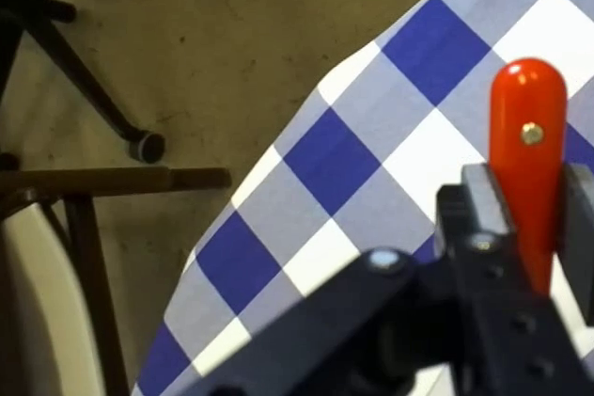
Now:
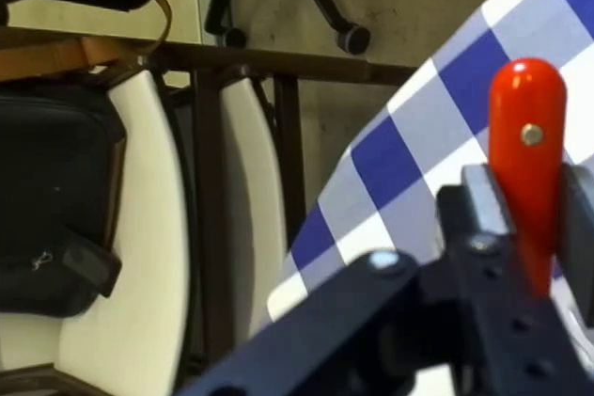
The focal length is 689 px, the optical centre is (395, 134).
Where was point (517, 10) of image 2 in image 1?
[354, 86]
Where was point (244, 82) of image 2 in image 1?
[32, 207]
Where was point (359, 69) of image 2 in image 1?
[160, 176]
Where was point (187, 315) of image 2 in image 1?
out of view
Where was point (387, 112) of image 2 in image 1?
[232, 206]
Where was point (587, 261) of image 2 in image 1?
on the gripper
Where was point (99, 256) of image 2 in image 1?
out of view
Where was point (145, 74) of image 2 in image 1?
out of view
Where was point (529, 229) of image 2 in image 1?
moved
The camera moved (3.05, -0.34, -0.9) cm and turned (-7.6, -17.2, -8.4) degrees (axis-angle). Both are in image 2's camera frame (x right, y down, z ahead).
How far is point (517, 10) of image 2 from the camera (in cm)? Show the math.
Same point in image 1: (354, 86)
Lens distortion: small
Without the rotation = (354, 86) rotated by (7.6, 17.2, 8.4) degrees = (580, -1)
Disparity in x = 580 - 517 = 63 px
Pixels from centre = 580 - 395 = 185 px
Depth = (focal length * move right - pixels from centre * move ahead) / disparity = (689 * 3.05 - 185 * (-0.9)) / 63 = (2101.45 - (-166.5)) / 63 = 2267.95 / 63 = 36.0 cm
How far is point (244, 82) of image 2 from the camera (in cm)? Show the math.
Same point in image 1: (32, 207)
Lens distortion: small
Without the rotation = (32, 207) rotated by (7.6, 17.2, 8.4) degrees = (266, 78)
Disparity in x = 266 - 244 = 22 px
Pixels from centre = 266 - 395 = -129 px
Depth = (focal length * move right - pixels from centre * move ahead) / disparity = (689 * 3.05 - (-129) * (-0.9)) / 22 = (2101.45 - 116.1) / 22 = 1985.35 / 22 = 90.2 cm
